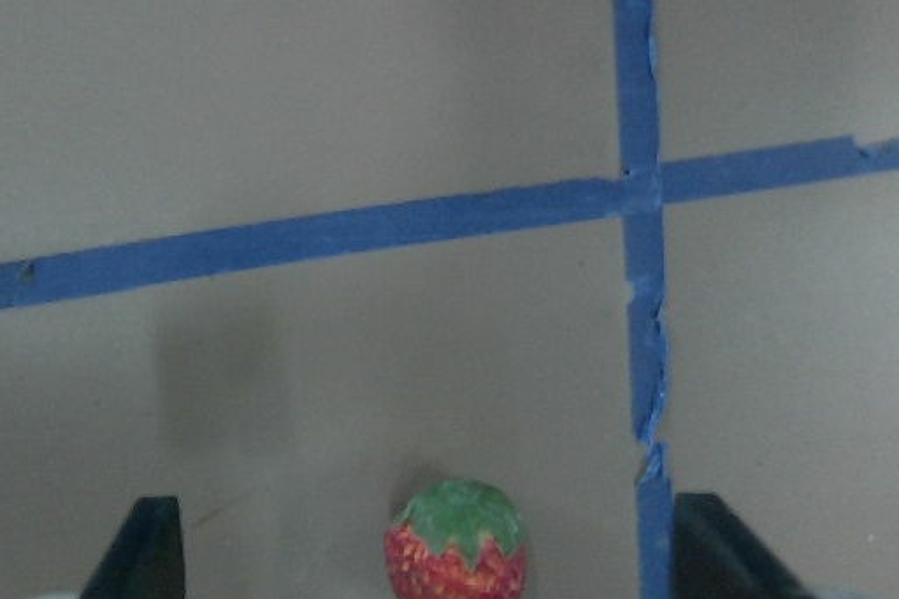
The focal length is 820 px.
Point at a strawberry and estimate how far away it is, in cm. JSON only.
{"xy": [453, 543], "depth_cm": 17.5}
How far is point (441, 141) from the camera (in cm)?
18.0
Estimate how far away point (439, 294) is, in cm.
18.8
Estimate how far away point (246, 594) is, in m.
0.198
